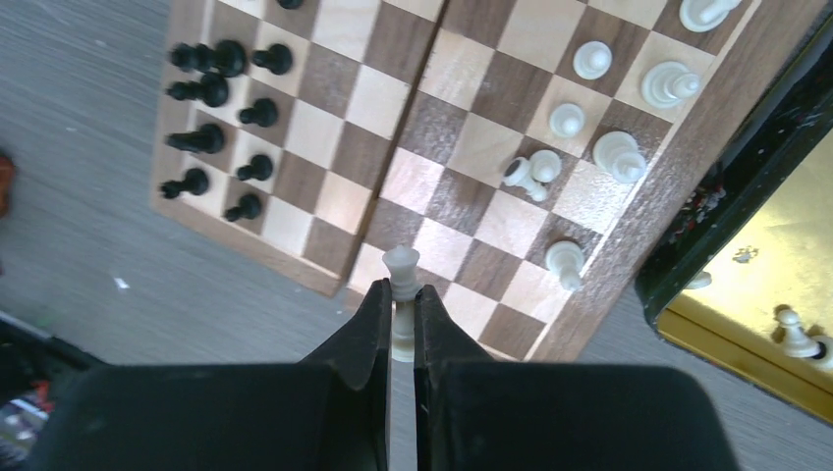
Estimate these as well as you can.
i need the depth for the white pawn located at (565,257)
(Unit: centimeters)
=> 21.9 centimeters
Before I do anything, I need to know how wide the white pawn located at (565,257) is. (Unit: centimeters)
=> 1.8 centimeters
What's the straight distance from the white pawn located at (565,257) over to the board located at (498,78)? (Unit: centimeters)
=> 9.6 centimeters
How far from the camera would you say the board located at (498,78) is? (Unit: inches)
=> 8.0 inches
